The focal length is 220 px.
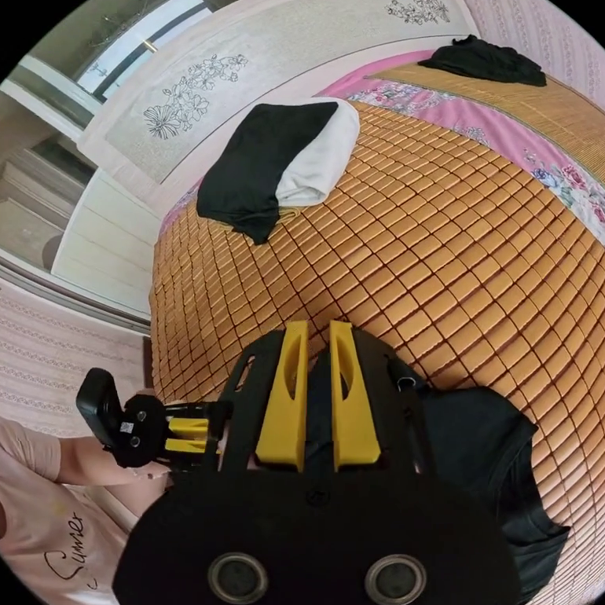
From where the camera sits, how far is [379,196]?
11.23 inches

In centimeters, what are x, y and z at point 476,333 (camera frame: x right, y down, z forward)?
(17.2, 2.7, 17.3)

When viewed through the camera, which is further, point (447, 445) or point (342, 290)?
point (342, 290)

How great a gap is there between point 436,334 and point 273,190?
285 millimetres

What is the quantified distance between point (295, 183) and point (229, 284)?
192 mm

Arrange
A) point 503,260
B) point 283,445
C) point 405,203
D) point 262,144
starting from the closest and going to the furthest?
point 283,445, point 503,260, point 405,203, point 262,144

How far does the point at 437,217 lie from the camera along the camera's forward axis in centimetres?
23.5

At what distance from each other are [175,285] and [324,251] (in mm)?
375

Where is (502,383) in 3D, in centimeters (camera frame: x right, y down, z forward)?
(19.0, 7.2, 14.4)

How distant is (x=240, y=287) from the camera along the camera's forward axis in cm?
34.8

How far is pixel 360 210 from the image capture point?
29.1 cm

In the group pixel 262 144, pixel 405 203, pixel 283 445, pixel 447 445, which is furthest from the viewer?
pixel 262 144

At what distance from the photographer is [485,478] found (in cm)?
11.3

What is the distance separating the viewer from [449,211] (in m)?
0.230

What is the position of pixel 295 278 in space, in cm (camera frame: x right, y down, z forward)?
(-1.0, -3.3, 30.2)

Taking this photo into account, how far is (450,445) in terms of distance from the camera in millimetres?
144

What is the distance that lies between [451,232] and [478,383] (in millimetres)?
173

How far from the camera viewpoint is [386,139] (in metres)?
0.331

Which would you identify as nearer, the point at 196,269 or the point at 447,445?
the point at 447,445

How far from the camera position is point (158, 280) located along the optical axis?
0.531 meters

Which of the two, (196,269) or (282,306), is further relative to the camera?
(196,269)

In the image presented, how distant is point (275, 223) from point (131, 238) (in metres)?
0.977

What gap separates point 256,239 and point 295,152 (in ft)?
0.504
